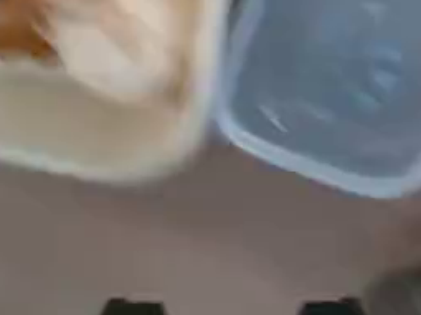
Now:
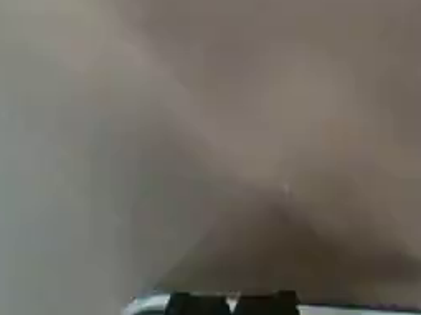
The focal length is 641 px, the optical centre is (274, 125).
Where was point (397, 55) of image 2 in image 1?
out of view
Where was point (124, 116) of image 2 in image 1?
out of view
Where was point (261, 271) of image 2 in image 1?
out of view
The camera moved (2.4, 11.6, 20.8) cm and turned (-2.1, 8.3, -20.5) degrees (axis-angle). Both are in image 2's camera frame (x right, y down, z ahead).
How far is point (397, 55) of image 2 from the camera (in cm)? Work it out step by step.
In image 1: out of view, so can't triangulate
Estimated depth ~ 14.7 cm
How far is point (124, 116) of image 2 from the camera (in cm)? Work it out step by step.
In image 1: out of view, so can't triangulate
Estimated depth ~ 16.9 cm
